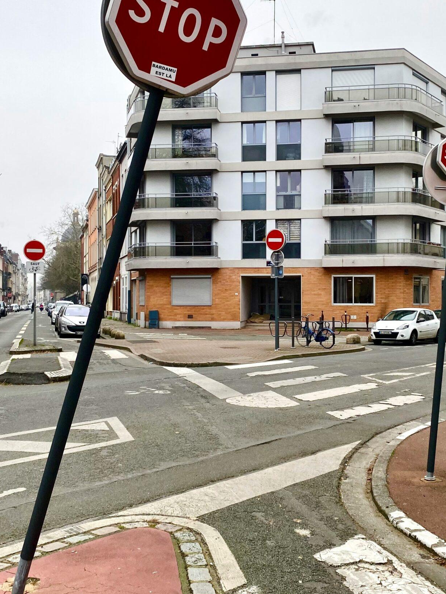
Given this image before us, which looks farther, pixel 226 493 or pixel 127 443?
pixel 127 443

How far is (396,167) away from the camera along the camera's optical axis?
3603 cm

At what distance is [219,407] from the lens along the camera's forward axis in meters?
9.44

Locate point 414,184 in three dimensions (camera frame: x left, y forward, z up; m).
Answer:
(-11.24, 36.73, 6.60)

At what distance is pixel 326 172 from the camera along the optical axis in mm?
36694

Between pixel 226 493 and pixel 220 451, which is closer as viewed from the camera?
pixel 226 493

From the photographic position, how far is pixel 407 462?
244 inches

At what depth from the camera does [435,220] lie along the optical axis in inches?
1503

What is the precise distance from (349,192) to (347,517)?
3310 centimetres

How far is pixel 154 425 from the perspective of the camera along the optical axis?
8112mm

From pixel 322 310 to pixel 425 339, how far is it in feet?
32.6

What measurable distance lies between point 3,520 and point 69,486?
894mm

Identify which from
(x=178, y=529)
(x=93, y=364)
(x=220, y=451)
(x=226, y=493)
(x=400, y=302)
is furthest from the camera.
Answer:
(x=400, y=302)

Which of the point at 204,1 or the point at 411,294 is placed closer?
the point at 204,1

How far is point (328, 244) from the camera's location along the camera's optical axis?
3640 centimetres

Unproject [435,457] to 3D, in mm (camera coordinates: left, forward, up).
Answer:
(-2102, 6199, -1587)

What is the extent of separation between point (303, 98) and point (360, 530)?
34951mm

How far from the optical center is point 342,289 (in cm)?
3682

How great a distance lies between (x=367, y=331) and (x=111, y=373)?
23.2 metres

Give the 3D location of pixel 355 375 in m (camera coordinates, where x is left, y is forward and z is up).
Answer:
(-2.79, 13.28, -1.64)

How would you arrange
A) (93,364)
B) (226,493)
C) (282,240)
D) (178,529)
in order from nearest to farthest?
(178,529) < (226,493) < (93,364) < (282,240)

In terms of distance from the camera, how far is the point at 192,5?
109 inches

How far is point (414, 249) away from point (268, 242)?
62.7 ft
